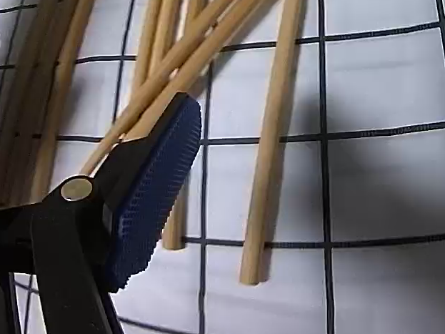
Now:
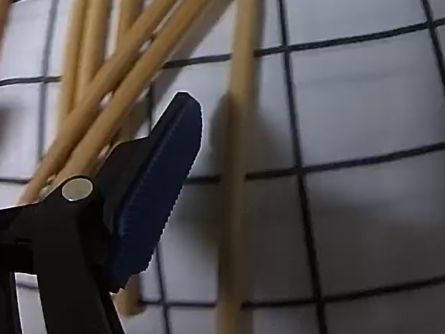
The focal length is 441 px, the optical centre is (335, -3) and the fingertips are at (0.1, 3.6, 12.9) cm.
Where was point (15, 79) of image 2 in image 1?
[97, 56]
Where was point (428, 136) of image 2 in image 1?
[431, 116]
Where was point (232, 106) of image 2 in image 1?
[273, 84]
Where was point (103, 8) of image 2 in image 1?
[175, 1]
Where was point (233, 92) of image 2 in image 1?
[276, 72]
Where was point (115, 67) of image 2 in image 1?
[182, 49]
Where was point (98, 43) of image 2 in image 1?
[170, 29]
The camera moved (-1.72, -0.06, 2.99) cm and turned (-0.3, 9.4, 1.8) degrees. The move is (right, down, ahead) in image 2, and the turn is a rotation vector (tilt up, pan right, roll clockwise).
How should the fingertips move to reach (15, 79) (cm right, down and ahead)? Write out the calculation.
In image 1: (97, 56)
Lens distortion: too large to triangulate
Depth ≈ 13.9 cm
Right of the camera ≈ -12.7 cm
Down from the camera ≈ 3.2 cm
From the fingertips = (right, down, depth) − fingertips = (-12.7, 3.2, 13.9) − (0.1, 3.6, 12.9) = (-12.8, -0.4, 1.0) cm
Would the fingertips close on that exact spot? no
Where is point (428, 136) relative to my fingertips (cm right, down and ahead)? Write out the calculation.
In image 1: (431, 116)
Lens distortion: small
Corrected for the turn = (431, 116) rotated by (0.3, -9.4, -1.8) degrees = (361, 109)
Disparity in x = 361 − 428 = -67 px
Pixels from centre = 361 − 335 = 26 px
Depth = (focal length × move right − pixels from centre × move ahead) / disparity = (441 × (-1.72) − 26 × 2.99) / (-67) = (-758.52 − 77.74) / (-67) = -836.26 / (-67) = 12.5 cm
Right of the camera ≈ 2.8 cm
Down from the camera ≈ 4.1 cm
From the fingertips = (right, down, depth) − fingertips = (2.8, 4.1, 12.5) − (0.1, 3.6, 12.9) = (2.7, 0.5, -0.4) cm
Would the fingertips close on that exact spot? maybe
